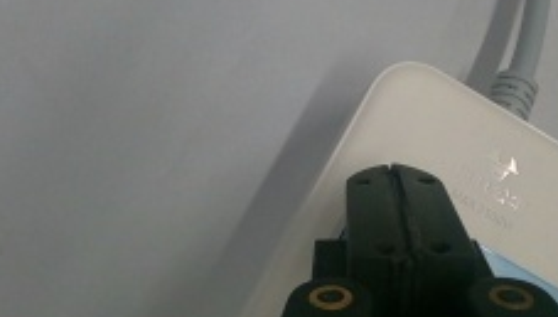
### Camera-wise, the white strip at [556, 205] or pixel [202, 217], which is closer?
The nearer one is the white strip at [556, 205].

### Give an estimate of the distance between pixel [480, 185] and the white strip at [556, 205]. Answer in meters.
0.020 meters

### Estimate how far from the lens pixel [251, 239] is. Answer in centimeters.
I'd say 13.9 centimeters.

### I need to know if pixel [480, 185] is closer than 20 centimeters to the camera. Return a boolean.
True

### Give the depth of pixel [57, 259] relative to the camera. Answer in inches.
5.3 inches, roughly.

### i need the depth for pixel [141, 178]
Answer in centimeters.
14.0 centimeters or so.

